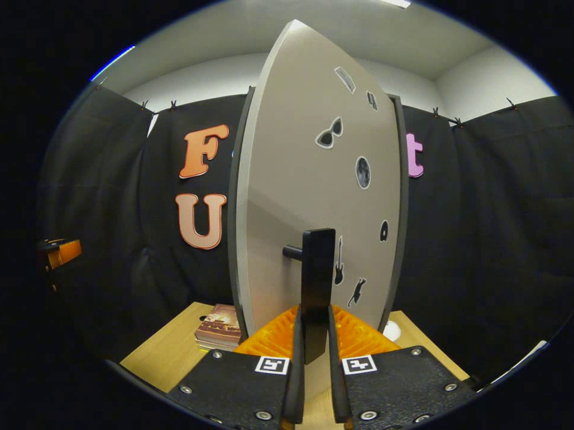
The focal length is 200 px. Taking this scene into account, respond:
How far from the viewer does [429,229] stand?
749 millimetres

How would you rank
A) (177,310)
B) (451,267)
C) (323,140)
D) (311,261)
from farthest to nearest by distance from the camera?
(177,310), (451,267), (323,140), (311,261)

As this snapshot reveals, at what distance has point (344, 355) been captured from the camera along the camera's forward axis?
0.06 meters

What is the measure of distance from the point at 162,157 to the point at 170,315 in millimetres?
1037

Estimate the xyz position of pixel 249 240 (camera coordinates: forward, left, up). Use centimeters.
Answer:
(11.6, 2.3, -1.8)

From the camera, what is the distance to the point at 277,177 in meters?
0.13

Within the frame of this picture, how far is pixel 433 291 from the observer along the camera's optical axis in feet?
2.43

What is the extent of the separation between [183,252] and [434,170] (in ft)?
4.58

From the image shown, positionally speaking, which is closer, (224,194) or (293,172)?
(293,172)

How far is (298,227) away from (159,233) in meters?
1.04

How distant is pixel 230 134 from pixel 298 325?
964 mm

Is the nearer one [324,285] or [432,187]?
[324,285]

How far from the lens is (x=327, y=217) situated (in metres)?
0.16

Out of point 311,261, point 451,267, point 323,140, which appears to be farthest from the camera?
point 451,267

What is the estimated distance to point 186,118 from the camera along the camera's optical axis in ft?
2.81

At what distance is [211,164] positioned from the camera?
2.813 ft

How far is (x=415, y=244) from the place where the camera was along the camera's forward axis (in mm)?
762

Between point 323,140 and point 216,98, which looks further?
point 216,98

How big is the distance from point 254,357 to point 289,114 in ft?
0.56

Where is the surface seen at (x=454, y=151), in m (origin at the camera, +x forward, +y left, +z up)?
(0.710, -0.914, 0.426)

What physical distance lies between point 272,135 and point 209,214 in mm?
820

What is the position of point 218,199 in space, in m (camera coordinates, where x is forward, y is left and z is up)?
(0.846, 0.318, 0.083)

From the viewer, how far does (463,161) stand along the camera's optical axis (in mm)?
673
